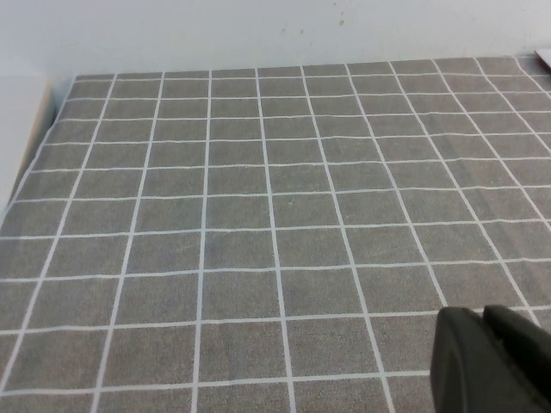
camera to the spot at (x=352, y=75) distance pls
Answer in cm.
Approximately 55.9 cm
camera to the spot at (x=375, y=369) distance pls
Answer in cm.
Approximately 28.3 cm
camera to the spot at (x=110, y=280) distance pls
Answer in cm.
Approximately 32.9 cm
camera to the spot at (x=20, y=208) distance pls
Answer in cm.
Approximately 38.1 cm
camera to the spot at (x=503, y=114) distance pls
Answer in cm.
Approximately 50.0 cm
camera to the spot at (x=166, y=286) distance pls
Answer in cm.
Approximately 32.6 cm
